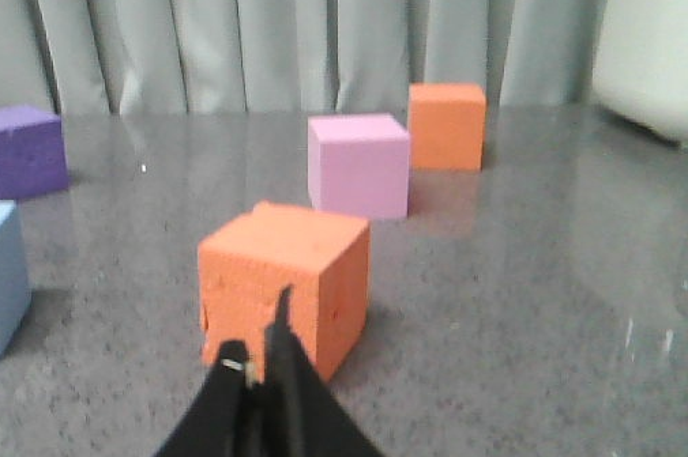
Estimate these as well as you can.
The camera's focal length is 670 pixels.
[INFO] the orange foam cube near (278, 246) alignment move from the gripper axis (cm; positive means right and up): 1, -5
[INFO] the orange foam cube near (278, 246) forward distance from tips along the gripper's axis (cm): 17
